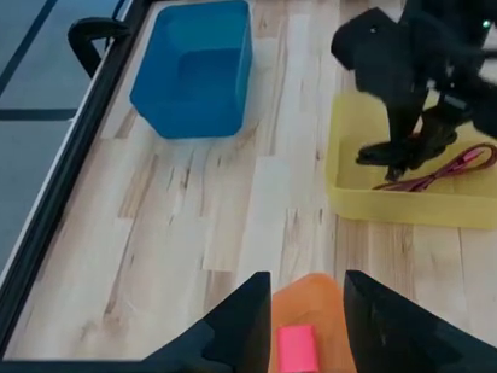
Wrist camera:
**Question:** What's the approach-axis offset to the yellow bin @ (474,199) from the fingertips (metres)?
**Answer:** around 0.230 m

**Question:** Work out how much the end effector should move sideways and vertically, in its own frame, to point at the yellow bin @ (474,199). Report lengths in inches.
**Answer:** right by 6.4 in; down by 1.7 in

